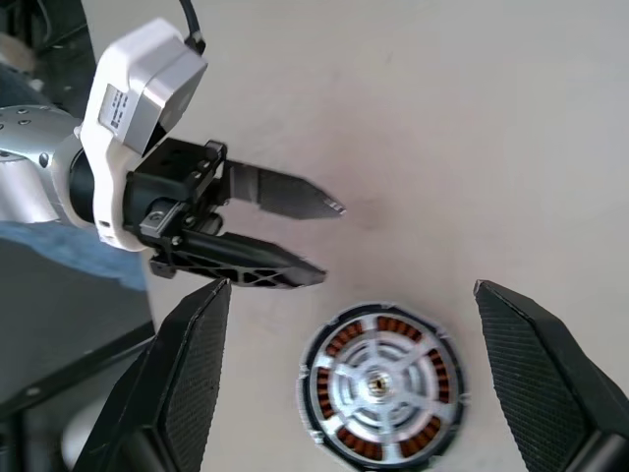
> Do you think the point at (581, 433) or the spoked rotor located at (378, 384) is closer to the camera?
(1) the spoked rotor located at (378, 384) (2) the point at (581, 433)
2
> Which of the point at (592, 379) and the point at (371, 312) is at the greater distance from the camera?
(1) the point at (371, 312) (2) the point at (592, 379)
1
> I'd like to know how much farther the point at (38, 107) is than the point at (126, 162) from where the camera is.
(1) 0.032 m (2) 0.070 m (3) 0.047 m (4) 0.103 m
3
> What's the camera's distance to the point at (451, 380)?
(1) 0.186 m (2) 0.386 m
1
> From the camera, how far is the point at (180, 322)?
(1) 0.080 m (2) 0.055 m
1
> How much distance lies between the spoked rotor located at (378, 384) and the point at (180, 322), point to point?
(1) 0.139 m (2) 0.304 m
1
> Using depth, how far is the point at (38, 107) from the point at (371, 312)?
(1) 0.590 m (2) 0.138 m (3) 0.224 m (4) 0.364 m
3
